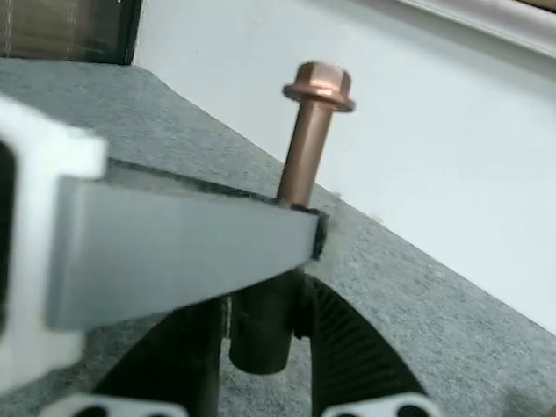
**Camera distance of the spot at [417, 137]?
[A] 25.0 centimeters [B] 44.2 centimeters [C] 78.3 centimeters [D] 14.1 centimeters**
[B]

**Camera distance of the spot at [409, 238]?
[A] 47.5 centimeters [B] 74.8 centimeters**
[A]

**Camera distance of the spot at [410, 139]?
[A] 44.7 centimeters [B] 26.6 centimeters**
[A]

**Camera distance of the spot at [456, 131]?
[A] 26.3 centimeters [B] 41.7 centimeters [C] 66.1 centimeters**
[B]

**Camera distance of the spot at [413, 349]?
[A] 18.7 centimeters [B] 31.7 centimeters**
[B]

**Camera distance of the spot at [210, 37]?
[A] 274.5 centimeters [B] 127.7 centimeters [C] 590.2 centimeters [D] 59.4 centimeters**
[D]

